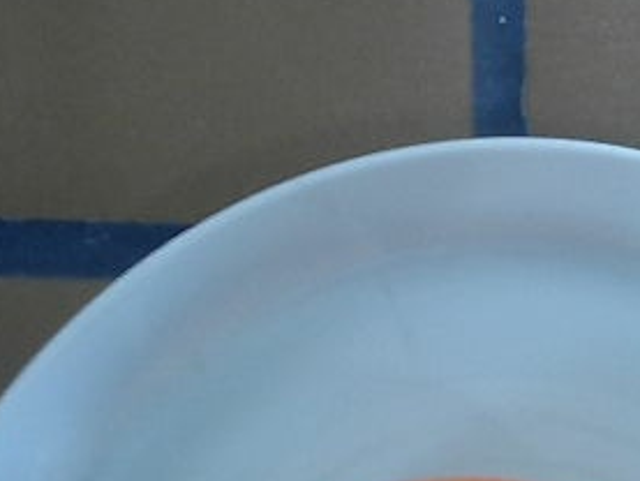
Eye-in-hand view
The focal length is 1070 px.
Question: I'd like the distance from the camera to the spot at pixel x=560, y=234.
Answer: ~170 mm

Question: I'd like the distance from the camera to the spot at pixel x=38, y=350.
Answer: ~180 mm

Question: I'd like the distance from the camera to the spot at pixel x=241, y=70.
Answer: ~188 mm

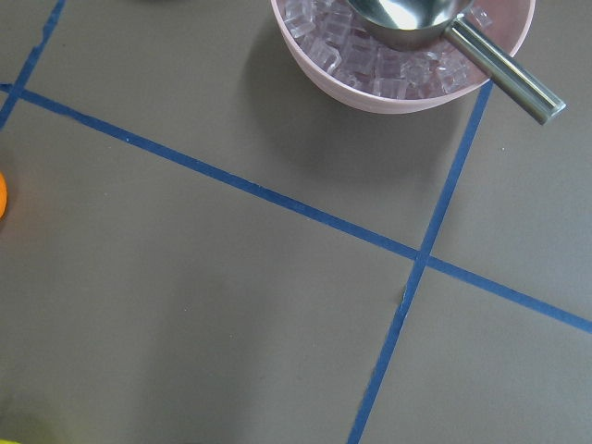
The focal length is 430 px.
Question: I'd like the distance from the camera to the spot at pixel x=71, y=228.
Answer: ~379 mm

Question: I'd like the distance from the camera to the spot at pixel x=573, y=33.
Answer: ~415 mm

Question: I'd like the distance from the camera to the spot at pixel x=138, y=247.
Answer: ~379 mm

